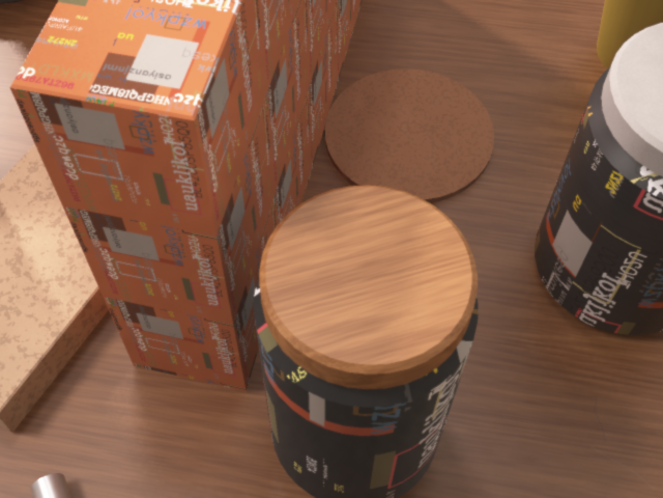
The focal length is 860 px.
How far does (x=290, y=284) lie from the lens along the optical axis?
0.856ft

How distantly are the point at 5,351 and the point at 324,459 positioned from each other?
0.512 feet

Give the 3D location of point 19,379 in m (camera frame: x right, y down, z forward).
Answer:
(-0.134, 0.056, 0.366)

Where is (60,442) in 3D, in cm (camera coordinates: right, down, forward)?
(-11.8, 8.5, 37.4)

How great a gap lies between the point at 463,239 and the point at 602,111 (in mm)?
100

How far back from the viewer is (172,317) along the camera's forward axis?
0.339 metres

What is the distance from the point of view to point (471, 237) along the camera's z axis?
433mm

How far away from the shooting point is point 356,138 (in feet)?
1.510

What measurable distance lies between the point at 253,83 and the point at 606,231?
15.6 cm

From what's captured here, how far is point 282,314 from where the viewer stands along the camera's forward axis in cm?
25.6

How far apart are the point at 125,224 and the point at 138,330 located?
0.084 m

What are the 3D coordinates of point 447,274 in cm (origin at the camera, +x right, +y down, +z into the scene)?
(3.5, 0.8, 26.3)

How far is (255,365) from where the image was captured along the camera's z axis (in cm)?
39.5

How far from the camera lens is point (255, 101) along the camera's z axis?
296mm

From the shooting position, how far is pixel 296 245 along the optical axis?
0.881 feet

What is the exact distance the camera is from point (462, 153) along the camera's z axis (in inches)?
17.94
